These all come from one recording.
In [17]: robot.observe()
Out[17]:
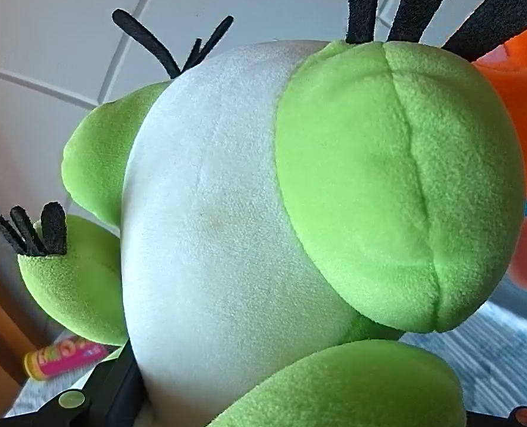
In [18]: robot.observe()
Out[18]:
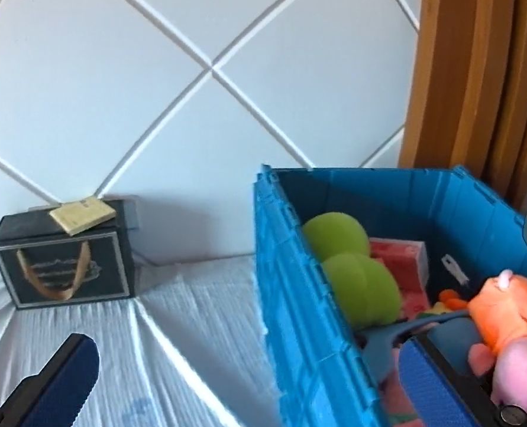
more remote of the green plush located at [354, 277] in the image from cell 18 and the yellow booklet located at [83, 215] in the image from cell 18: the yellow booklet
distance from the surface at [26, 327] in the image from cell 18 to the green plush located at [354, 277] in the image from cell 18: 0.644 m
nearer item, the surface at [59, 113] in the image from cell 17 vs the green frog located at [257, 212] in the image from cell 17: the green frog located at [257, 212] in the image from cell 17
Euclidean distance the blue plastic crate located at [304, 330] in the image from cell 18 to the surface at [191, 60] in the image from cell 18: 0.543 m
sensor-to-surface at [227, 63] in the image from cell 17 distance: 0.098 m
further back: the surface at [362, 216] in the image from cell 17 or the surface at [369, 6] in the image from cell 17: the surface at [369, 6] in the image from cell 17
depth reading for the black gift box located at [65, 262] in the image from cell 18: 0.628 m
